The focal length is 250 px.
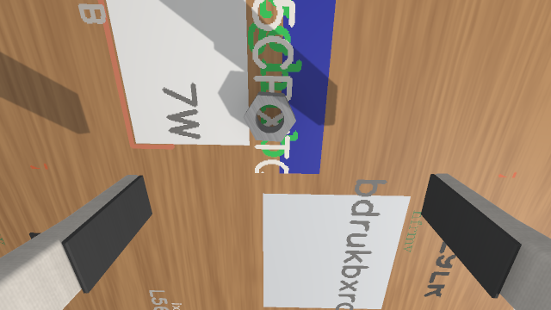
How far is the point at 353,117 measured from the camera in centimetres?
11.4

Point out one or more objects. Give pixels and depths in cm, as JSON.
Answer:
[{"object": "nut", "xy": [265, 130], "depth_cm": 10.9}]

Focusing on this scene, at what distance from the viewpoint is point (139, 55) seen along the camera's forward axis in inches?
4.11

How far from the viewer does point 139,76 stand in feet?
0.35

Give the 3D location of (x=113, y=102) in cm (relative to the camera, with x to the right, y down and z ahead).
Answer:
(-7.3, -2.4, 11.2)

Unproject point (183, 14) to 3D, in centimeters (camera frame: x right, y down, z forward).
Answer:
(-3.6, -5.6, 9.9)

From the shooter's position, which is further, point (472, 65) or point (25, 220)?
point (25, 220)

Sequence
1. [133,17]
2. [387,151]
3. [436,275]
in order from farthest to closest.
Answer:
1. [436,275]
2. [387,151]
3. [133,17]

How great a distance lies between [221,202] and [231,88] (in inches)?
2.36

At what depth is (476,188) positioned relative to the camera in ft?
0.42

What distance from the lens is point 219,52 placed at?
0.340 feet

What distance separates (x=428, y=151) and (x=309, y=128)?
0.193 feet

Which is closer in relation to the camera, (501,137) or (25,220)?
(501,137)

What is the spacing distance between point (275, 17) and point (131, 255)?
0.15 meters

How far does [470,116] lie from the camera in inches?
4.46

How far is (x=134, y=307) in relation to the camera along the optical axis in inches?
6.45

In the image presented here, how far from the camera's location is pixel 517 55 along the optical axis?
10.3 cm

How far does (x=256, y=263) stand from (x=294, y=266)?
2.3 centimetres
